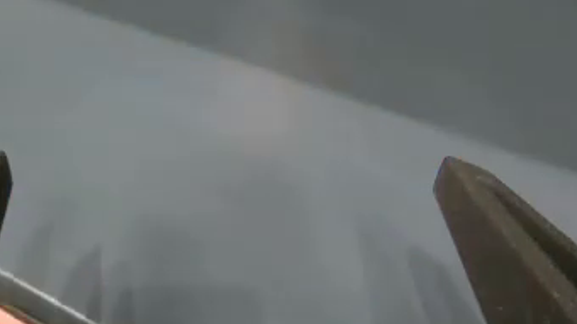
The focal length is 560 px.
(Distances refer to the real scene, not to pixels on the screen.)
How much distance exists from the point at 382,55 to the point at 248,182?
0.103m

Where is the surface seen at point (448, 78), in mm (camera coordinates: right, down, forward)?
(72, -38, 273)

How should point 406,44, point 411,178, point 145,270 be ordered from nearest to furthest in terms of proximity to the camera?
point 145,270
point 411,178
point 406,44

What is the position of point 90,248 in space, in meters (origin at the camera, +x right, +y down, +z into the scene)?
(-0.070, 0.031, 0.187)

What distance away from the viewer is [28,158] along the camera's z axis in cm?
20.7

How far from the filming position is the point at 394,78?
26.8cm

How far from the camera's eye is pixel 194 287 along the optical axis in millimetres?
184

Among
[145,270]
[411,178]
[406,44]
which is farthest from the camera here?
[406,44]

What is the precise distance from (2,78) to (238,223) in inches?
5.08

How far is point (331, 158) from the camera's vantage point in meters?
0.232

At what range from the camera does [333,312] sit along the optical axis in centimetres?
18.7

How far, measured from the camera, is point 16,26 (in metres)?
0.259

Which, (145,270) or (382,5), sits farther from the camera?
(382,5)

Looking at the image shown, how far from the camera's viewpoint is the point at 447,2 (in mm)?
310

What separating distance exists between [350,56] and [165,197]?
12.0cm

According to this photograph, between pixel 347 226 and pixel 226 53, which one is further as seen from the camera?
pixel 226 53

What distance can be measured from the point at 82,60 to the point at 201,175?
88 mm

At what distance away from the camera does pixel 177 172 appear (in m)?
0.215

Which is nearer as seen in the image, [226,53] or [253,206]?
[253,206]

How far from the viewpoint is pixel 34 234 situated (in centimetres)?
18.6

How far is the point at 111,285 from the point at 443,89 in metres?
0.173

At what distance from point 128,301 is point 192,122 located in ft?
0.283

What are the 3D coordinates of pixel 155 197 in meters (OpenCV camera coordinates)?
(-0.051, 0.014, 0.205)
